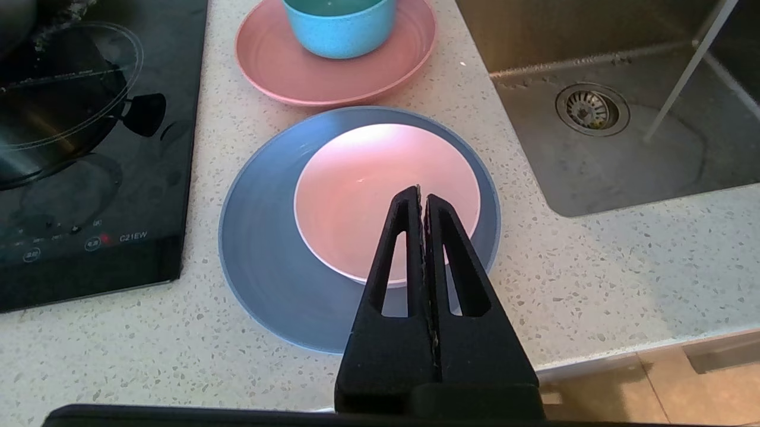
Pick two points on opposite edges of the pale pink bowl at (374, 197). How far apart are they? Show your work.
Actual size ≈ 11.9 cm
Edges: (299, 230), (465, 159)
Size in pixels = √((465 − 299)² + (230 − 159)²) = 181 px
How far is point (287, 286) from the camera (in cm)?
26.4
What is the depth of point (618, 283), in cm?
26.4
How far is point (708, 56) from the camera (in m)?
0.640
